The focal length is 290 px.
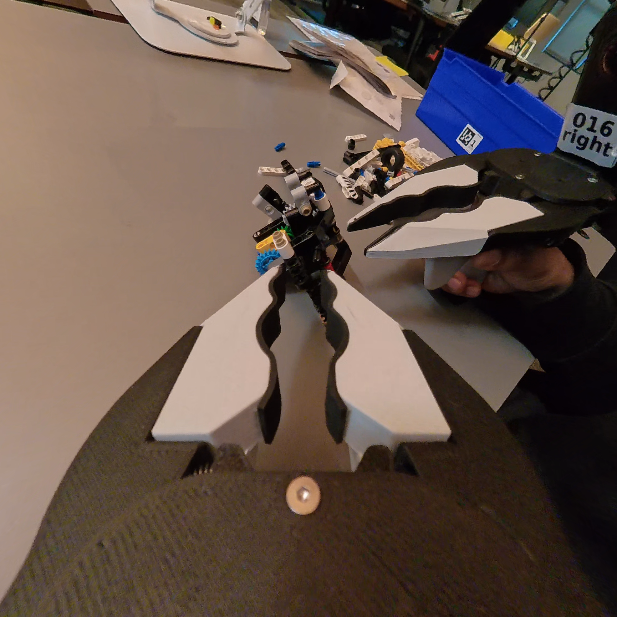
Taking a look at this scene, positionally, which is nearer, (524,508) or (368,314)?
(524,508)

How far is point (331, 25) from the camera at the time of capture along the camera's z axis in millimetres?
2013

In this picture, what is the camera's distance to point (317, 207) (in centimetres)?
16.9

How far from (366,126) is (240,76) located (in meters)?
0.195

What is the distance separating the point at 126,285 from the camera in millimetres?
173

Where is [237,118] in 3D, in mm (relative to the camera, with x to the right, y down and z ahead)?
(-80, -217, 320)

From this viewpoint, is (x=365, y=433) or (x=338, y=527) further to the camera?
(x=365, y=433)

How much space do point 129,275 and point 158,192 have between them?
0.274 feet

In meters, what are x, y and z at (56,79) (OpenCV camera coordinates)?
(-0.223, -0.203, 0.248)

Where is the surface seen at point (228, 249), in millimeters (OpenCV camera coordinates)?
(-61, -45, 216)

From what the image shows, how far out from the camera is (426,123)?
545 mm

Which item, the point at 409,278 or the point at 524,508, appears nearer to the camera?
the point at 524,508

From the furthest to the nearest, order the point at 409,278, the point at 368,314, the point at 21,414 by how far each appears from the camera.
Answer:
1. the point at 409,278
2. the point at 21,414
3. the point at 368,314

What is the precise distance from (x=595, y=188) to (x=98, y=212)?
316mm

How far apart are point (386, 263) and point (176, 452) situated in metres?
0.248

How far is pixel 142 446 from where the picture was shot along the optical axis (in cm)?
6.2

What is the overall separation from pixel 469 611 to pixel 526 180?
0.710 ft

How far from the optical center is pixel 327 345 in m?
0.202

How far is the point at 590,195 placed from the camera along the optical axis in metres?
0.166

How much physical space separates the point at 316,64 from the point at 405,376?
0.643 metres

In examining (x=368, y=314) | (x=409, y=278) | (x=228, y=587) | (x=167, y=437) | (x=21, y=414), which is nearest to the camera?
(x=228, y=587)

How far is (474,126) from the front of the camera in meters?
0.474

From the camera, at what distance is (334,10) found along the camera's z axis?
1934 mm
